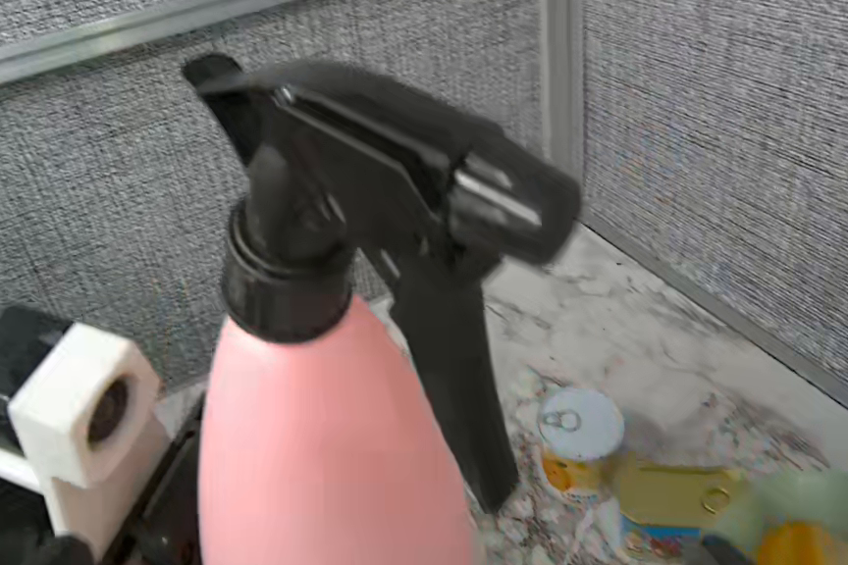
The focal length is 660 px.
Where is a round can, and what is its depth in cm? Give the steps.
Location: (583, 426)
Opposite edges: (540, 434), (616, 451)
Size in pixels = √((616 − 540)² + (451 − 434)²) = 78 px
Physical size ≈ 6.4 cm
Distance from the camera = focal length × physical size ÷ size in pixels = 660 × 6.4 ÷ 78 = 54.2 cm
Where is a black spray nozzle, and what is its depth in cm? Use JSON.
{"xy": [387, 177], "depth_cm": 11.7}
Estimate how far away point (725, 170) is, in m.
0.72
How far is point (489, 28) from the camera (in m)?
0.85
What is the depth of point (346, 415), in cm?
16.2
